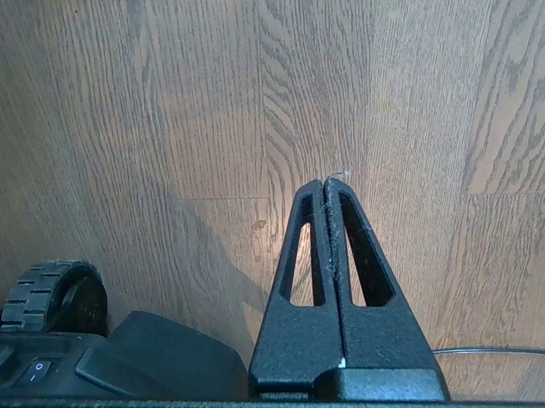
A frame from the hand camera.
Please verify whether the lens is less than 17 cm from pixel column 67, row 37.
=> No.
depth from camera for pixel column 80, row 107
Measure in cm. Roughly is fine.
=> About 46 cm.
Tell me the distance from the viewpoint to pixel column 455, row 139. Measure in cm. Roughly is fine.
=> About 43 cm.
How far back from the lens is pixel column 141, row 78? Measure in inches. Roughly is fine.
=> About 17 in.
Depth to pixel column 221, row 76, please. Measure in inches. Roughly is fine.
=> About 17 in.
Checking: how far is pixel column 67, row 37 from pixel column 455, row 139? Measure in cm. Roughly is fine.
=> About 46 cm.
